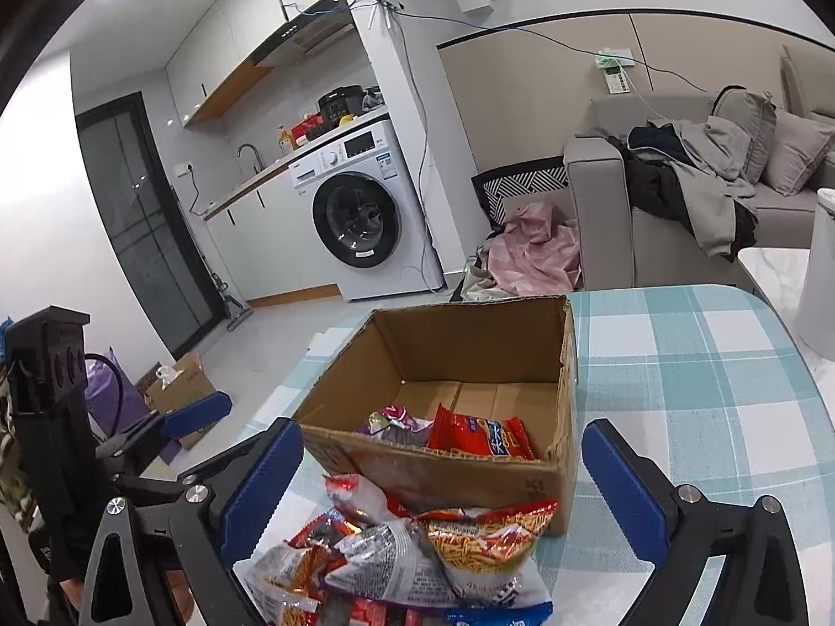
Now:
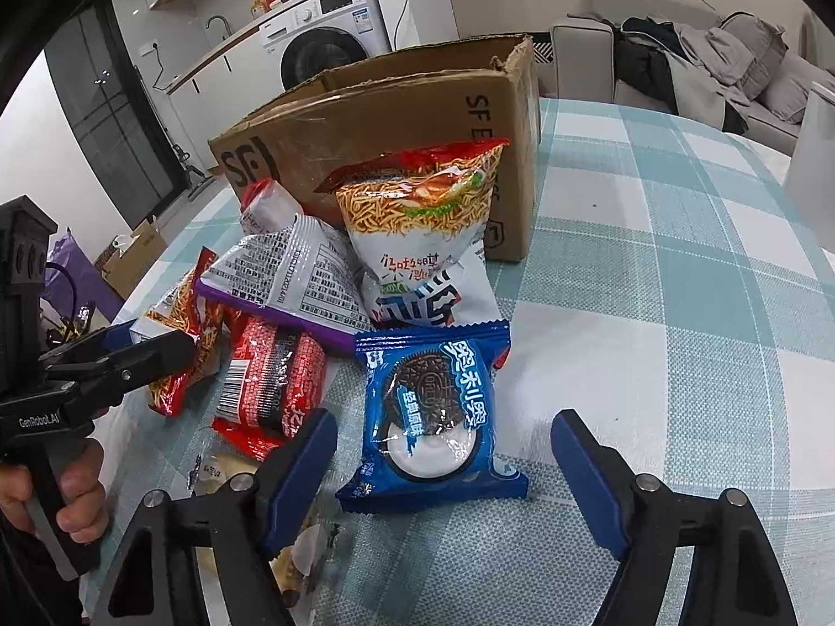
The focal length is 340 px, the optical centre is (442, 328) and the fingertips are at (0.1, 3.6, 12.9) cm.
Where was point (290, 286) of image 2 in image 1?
[399, 589]
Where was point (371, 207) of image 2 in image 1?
[458, 554]
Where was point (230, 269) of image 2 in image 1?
[351, 579]
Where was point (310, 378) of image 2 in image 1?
out of view
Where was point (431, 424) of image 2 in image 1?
out of view
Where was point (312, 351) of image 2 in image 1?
[415, 618]
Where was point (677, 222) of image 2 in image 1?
[695, 462]
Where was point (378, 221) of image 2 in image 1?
[464, 564]
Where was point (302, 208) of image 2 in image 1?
[384, 494]
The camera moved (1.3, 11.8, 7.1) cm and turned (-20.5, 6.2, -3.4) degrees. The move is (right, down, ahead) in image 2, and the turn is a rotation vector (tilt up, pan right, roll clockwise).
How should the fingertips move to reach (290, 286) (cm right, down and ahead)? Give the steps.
In image 1: (399, 589)
Lens distortion: too large to triangulate
Depth ≈ 14.5 cm
Right of the camera ≈ -7.0 cm
Down from the camera ≈ -1.9 cm
From the fingertips = (right, down, depth) - fingertips = (-7.0, -1.9, 14.5) - (0.1, 3.6, 12.9) = (-7.1, -5.5, 1.6) cm
Between the fingers? no
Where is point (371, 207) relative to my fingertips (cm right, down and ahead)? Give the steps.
In image 1: (458, 554)
Lens distortion: too large to triangulate
Depth ≈ 13.6 cm
Right of the camera ≈ -3.1 cm
Down from the camera ≈ -5.1 cm
From the fingertips = (right, down, depth) - fingertips = (-3.1, -5.1, 13.6) - (0.1, 3.6, 12.9) = (-3.2, -8.7, 0.7) cm
Between the fingers? no
